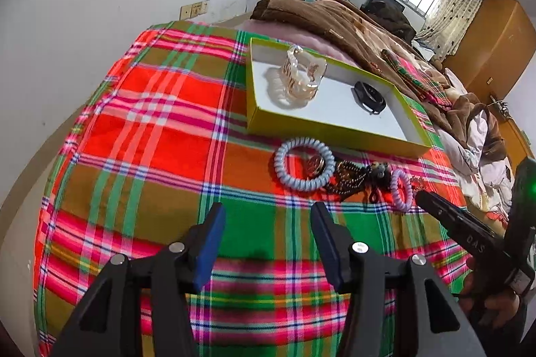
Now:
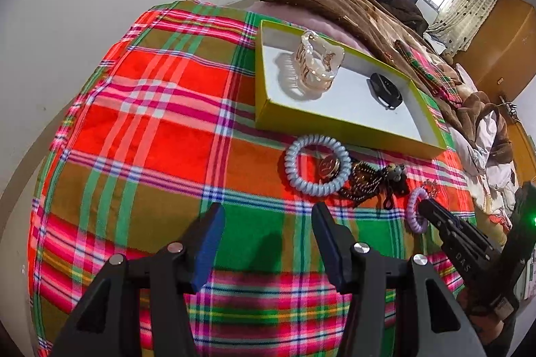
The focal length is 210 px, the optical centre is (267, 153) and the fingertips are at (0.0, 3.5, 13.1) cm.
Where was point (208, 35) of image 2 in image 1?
[202, 53]
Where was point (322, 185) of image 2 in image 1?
[309, 181]
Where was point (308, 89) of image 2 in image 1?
[295, 99]
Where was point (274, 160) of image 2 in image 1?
[265, 161]
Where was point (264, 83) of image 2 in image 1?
[253, 93]
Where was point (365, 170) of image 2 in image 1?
[350, 168]
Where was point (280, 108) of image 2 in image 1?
[268, 114]
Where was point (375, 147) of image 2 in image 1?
[360, 148]
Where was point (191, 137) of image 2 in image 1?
[191, 141]
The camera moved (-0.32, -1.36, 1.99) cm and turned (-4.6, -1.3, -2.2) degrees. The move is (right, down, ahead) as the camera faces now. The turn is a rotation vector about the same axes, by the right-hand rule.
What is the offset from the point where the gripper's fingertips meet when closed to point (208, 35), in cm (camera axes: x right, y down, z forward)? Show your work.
In image 1: (202, 53)
Lens distortion: too large to triangulate
Depth by eye ≈ 22.0 cm
Right of the camera ≈ -7.2 cm
Down from the camera ≈ -14.4 cm
Offset = (right, down, depth) − fingertips = (-7.2, -14.4, 22.0) − (0.0, 3.5, 13.1) = (-7.2, -17.9, 8.9) cm
Would the fingertips close on that exact spot? no
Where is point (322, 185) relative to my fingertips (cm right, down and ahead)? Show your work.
In image 1: (309, 181)
Lens distortion: small
Without the rotation = (309, 181) rotated by (4.6, 1.3, 2.2) degrees = (313, 166)
Parallax in y = 166 − 185 = -19 px
Pixels from centre = 166 − 153 = 13 px
Depth = (focal length × move down − pixels from centre × move ahead) / parallax = (210 × (-1.36) − 13 × 1.99) / (-19) = (-285.6 − 25.87) / (-19) = -311.47 / (-19) = 16.4 cm
Right of the camera = (x − centre x) × depth / focal length = (322 − 267) × 16.4 / 210 = 4.3 cm
Down from the camera = (y − centre y) × depth / focal length = (185 − 153) × 16.4 / 210 = 2.5 cm
Offset = (right, down, depth) − fingertips = (4.3, 2.5, 16.4) − (0.0, 3.5, 13.1) = (4.3, -1.0, 3.3) cm
Would the fingertips close on that exact spot? no
